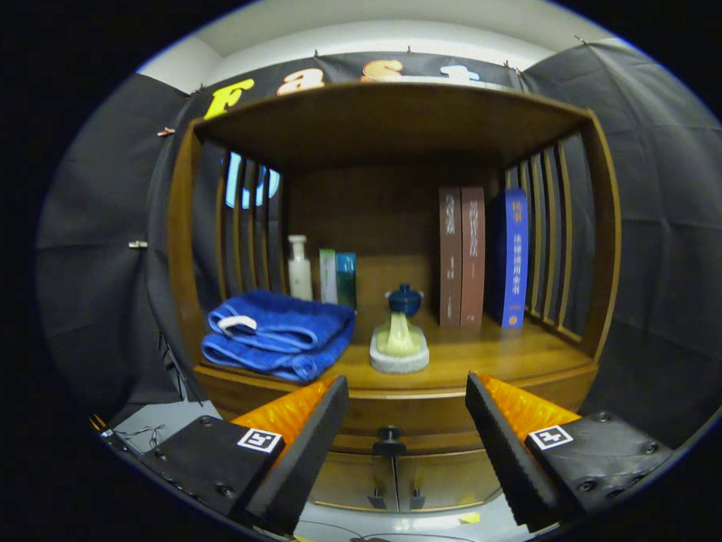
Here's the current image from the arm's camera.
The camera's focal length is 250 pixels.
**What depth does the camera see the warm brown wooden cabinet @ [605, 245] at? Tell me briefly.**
Close to 0.192 metres.

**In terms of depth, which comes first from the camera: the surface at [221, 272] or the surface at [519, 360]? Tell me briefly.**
The closer one is the surface at [519, 360].

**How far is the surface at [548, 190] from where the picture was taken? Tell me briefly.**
Around 0.316 metres.

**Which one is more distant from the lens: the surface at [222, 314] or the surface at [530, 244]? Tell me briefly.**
That would be the surface at [530, 244].

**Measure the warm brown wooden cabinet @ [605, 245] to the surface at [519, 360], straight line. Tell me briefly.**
That's roughly 0.198 metres.

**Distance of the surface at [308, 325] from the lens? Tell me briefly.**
The depth is 0.291 metres.

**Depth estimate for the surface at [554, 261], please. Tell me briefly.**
Depth: 0.322 metres.

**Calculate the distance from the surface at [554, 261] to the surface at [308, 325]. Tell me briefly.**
Close to 0.384 metres.

